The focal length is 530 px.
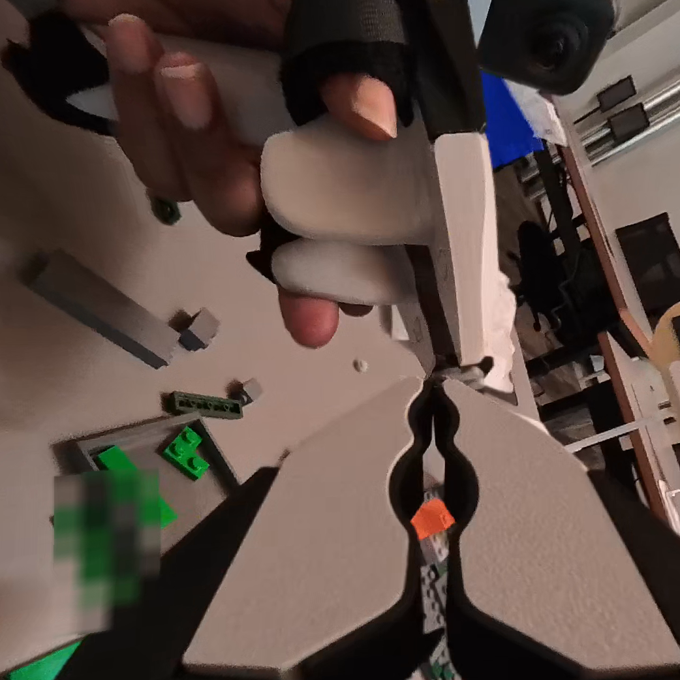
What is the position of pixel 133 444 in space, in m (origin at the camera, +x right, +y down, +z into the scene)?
(-0.071, 0.040, 0.202)

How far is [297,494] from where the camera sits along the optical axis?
90 mm

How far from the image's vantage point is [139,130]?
0.170 meters

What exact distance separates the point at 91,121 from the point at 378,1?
0.096 metres

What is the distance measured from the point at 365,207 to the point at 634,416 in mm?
1613

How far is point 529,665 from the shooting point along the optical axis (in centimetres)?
5.7

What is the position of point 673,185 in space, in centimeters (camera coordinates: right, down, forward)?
(295.0, -132.7, 440.3)

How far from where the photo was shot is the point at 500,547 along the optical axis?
0.238 feet

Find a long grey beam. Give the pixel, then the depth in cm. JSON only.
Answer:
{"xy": [100, 308], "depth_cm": 21.0}

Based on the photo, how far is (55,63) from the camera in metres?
0.177

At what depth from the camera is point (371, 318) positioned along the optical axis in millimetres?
373

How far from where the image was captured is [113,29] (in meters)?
0.160

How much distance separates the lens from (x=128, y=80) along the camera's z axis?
6.43 inches
